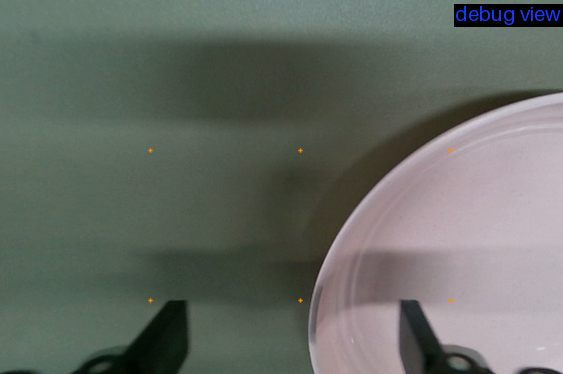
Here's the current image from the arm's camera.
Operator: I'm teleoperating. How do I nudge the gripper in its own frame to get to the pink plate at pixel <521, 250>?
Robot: Right: 100mm, up: 22mm and forward: 13mm
